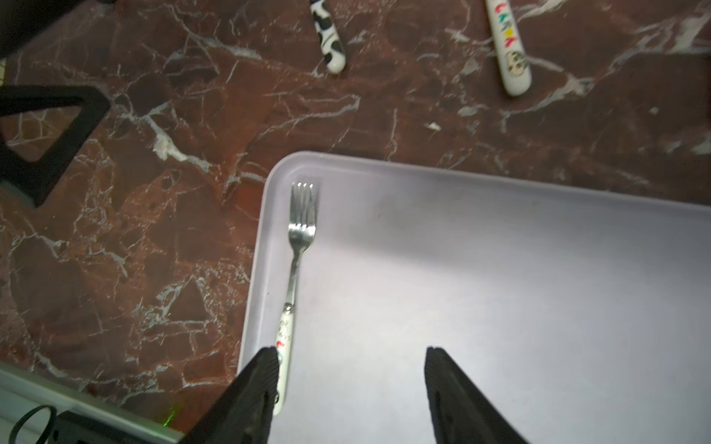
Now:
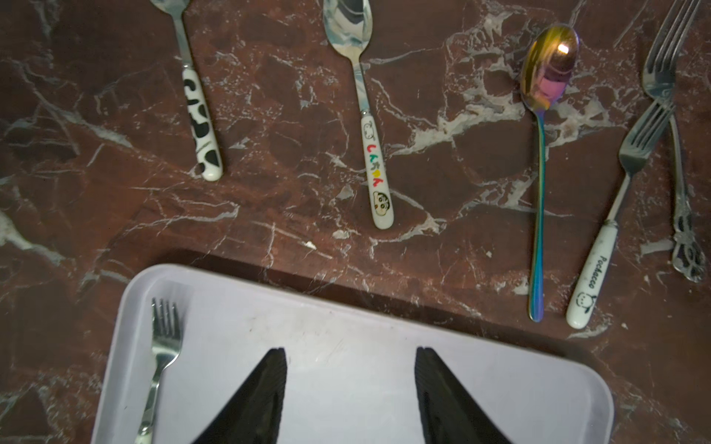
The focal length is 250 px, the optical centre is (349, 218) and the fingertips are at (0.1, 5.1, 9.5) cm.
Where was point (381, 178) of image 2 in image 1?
[514, 36]
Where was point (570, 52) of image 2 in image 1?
out of view
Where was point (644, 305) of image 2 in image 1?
out of view
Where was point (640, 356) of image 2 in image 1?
out of view
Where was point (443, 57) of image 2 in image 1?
out of view
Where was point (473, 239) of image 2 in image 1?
[631, 95]
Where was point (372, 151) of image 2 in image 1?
[501, 11]
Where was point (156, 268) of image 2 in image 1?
[293, 156]
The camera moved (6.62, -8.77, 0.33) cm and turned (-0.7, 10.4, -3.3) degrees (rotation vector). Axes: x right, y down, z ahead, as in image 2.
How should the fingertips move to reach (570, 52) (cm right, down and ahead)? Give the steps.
In image 1: out of view, so can't triangulate
Estimated depth ≈ 18.2 cm
Right of the camera ≈ 16.2 cm
Down from the camera ≈ -11.3 cm
Offset = (right, down, depth) - fingertips = (16.2, -11.3, 18.2) - (0.1, 5.1, 9.5) = (16.1, -16.4, 8.7) cm
Between the fingers? no
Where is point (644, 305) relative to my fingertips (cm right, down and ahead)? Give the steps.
In image 1: out of view, so can't triangulate
Estimated depth ≈ 20.4 cm
Right of the camera ≈ 24.1 cm
Down from the camera ≈ 6.6 cm
Offset = (right, down, depth) - fingertips = (24.1, 6.6, 20.4) - (0.1, 5.1, 9.5) = (24.0, 1.5, 10.9) cm
Between the fingers? no
